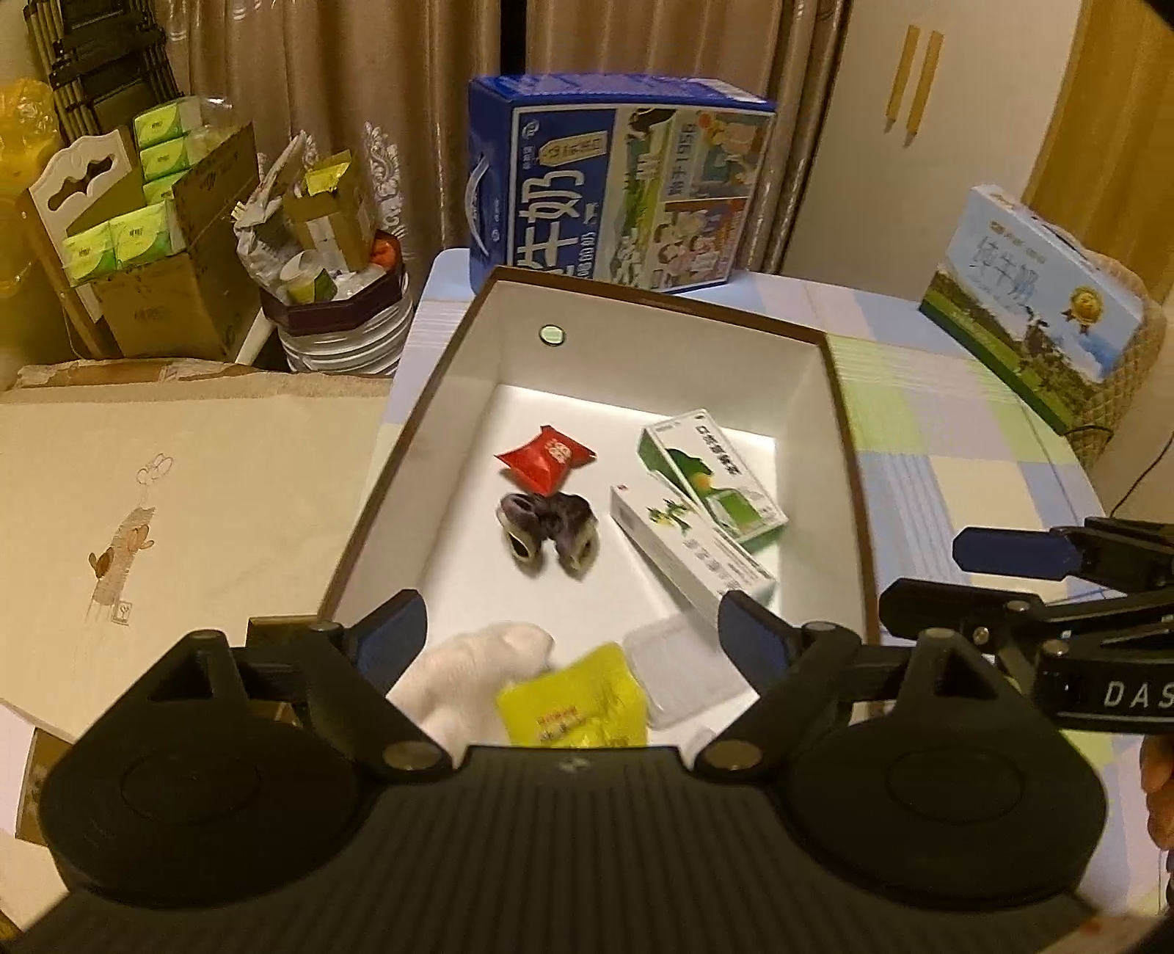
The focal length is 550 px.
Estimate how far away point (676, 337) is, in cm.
37.9
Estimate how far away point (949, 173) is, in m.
0.657
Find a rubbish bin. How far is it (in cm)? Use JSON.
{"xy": [338, 309], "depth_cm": 89.7}
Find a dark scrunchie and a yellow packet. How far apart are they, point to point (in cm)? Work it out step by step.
Dark scrunchie: at (547, 530), depth ≈ 34.2 cm
Yellow packet: at (573, 709), depth ≈ 25.4 cm
Difference in the image plane ≈ 8.2 cm
Depth difference = 34.2 - 25.4 = 8.8 cm
Straight-line distance = sqrt(difference in the image plane^2 + depth difference^2) = sqrt(8.2^2 + 8.8^2) = 12.0 cm
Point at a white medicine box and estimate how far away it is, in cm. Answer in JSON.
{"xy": [690, 551], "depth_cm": 31.1}
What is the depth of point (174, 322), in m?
0.791
